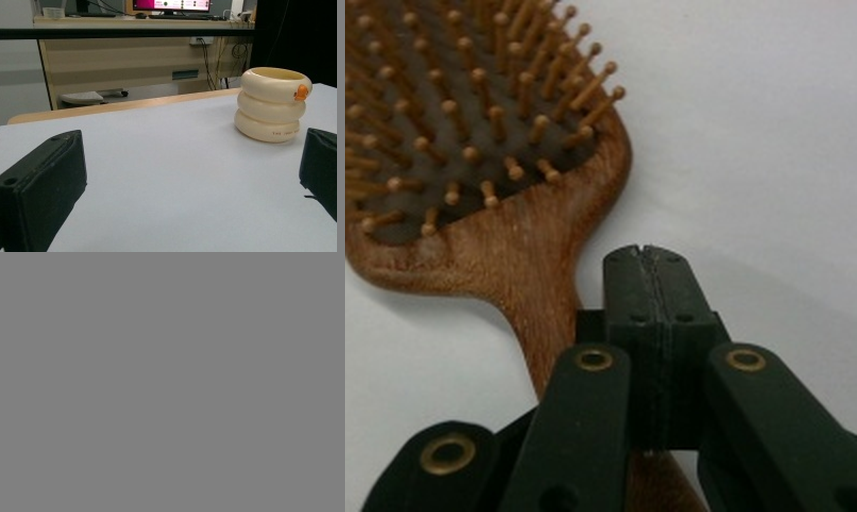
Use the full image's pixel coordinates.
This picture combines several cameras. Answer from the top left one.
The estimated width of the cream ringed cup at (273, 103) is 10 cm.
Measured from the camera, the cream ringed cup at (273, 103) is 33 cm away.
